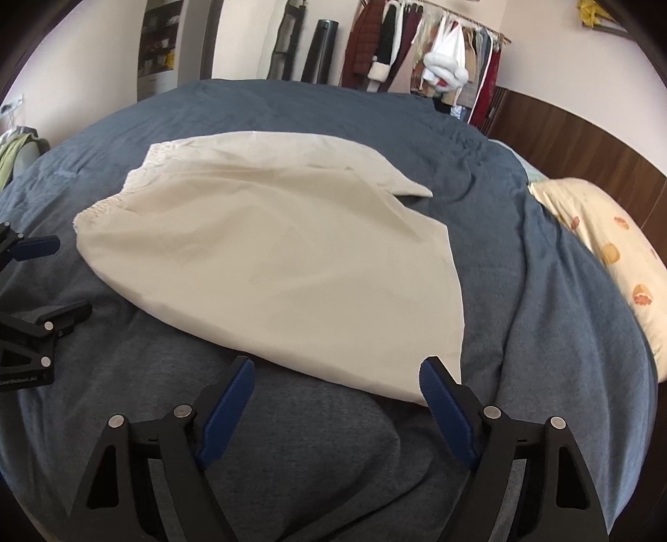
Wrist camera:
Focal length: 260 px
Range to the surface at <305, 189>?
(a) 136 mm
(b) 249 mm
Answer: b
what is distance between the surface at <425, 171> and the cream pants seen at <270, 257>
(a) 409 mm
(b) 881 mm
Answer: a
The cream pants seen at <270, 257> — depth?
(a) 1041 mm
(b) 328 mm
(c) 184 mm
(d) 584 mm
Answer: c
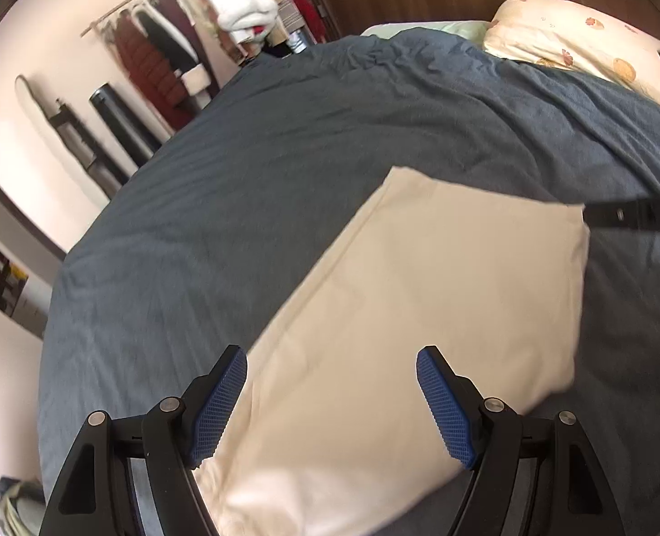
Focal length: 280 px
Range to the bed seen at <253, 187>?
(a) 135 mm
(b) 428 mm
(c) 240 mm
Answer: b
what is distance between the surface at <341, 452> and the surface at <536, 239>
(a) 2104 mm
(b) 492 mm
(c) 1017 mm
(d) 238 mm
Answer: d
The surface at <536, 239> — depth?
(a) 20 mm
(b) 196 mm
(c) 92 mm
(d) 43 mm
Answer: b
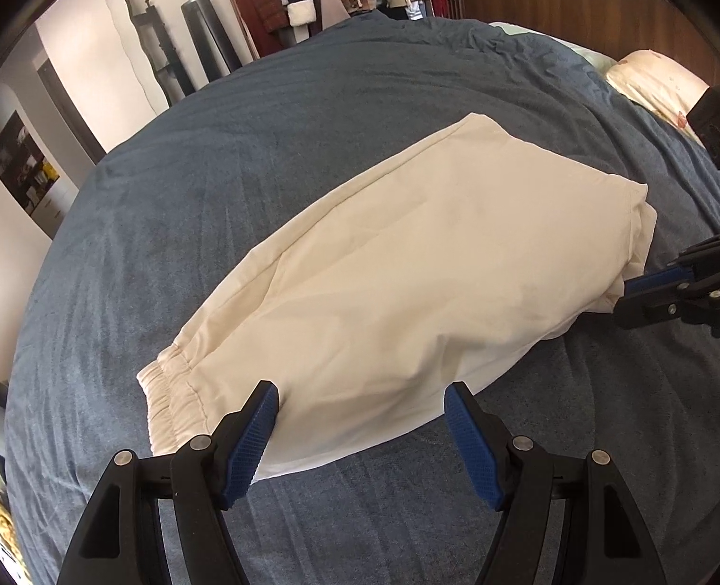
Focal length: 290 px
Range to the folded pants seen at <403, 273>?
(a) 85 mm
(b) 178 mm
Answer: b
what is distance between the folded pants seen at <403, 273> and the bedspread seen at <222, 188>
(a) 178 mm
(b) 253 mm
Answer: b
The surface at <334, 184> — depth?
(a) 259 mm
(b) 547 mm
Answer: a
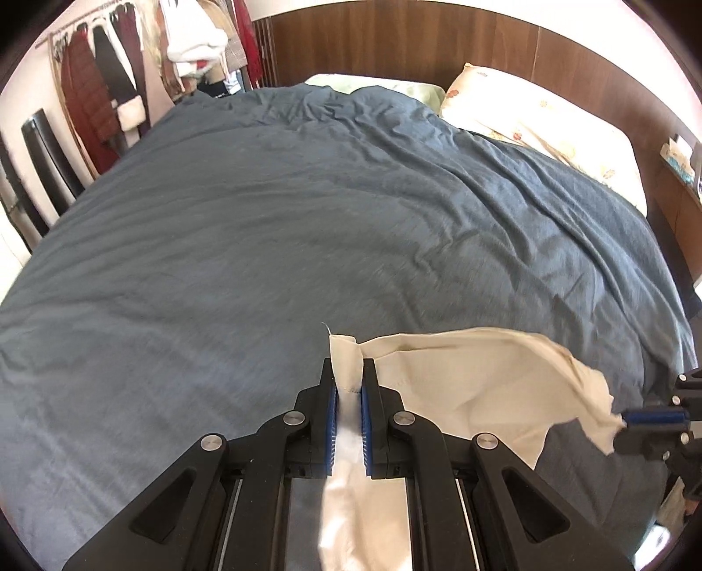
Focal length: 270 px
Range to the wrinkled slate-blue duvet seen at <306, 211>?
(a) 407 mm
(b) 769 mm
Answer: a
what is distance between the wrinkled slate-blue duvet seen at <306, 211> and the surface at <216, 132>
(a) 989 mm
(b) 562 mm
(c) 319 mm
Answer: b
The surface at <503, 222> — depth?
(a) 215 mm
(b) 68 mm
(c) 121 mm
(d) 380 mm
Answer: d
